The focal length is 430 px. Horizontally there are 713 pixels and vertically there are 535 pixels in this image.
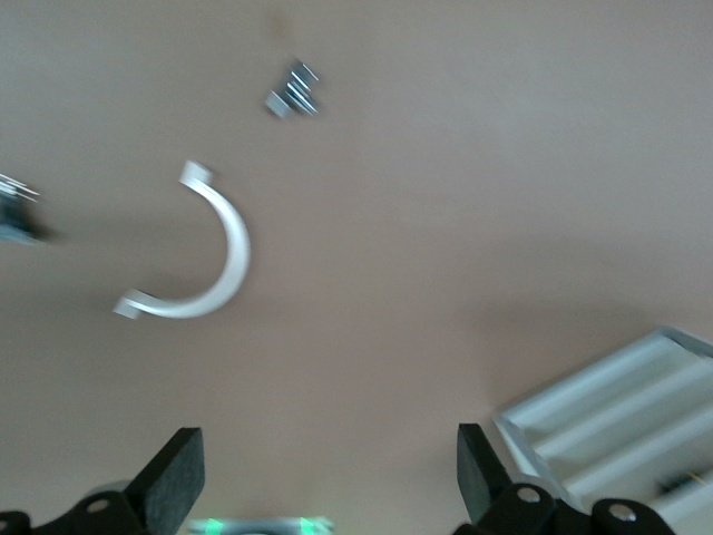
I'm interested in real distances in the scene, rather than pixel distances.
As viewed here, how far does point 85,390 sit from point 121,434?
0.244ft

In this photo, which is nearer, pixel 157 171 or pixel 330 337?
pixel 157 171

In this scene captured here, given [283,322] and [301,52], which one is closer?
[301,52]

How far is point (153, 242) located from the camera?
0.490 metres

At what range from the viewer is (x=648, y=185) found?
54.0 cm

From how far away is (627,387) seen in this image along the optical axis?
0.590 m

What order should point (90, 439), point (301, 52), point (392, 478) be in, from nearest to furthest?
point (301, 52) < point (90, 439) < point (392, 478)

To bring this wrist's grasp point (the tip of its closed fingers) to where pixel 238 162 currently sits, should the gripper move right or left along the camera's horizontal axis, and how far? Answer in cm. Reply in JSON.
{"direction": "left", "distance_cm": 12.3}

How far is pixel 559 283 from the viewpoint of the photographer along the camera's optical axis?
566 millimetres

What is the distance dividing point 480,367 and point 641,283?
0.244 m

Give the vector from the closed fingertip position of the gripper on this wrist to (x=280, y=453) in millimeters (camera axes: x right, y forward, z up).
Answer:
(-99, 428, -186)

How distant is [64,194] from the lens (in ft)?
1.523

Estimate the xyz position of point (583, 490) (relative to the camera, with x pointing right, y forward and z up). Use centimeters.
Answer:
(24.2, 46.3, -23.7)

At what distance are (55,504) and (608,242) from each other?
0.810 metres

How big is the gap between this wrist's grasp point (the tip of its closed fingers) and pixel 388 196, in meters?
0.376

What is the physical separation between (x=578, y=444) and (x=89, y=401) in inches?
24.02

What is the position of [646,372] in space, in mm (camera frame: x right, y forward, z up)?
(395, 590, -138)

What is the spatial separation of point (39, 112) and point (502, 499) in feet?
1.774

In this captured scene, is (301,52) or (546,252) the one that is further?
(546,252)

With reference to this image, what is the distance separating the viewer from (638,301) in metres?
0.588

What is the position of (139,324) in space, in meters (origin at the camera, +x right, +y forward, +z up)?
(-0.264, 0.516, -0.063)

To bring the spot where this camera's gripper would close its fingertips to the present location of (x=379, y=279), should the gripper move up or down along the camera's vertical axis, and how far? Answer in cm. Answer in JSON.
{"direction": "up", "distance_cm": 5.4}

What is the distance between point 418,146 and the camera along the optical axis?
493 mm

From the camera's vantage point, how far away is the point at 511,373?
0.598 meters

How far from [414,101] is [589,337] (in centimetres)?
39.8

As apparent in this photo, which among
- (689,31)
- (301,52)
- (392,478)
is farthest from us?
(392,478)

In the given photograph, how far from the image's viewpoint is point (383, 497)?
2.086 ft
